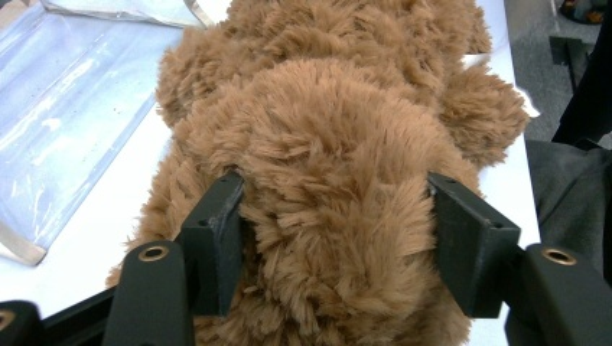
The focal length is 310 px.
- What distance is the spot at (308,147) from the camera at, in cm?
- ~8.9 centimeters
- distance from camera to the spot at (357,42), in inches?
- ~4.7 inches
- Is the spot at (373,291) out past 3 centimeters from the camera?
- yes
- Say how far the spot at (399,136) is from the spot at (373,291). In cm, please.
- ~4.4 centimeters
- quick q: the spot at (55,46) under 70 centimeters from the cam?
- yes
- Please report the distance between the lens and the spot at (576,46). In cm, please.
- ~117.0 centimeters
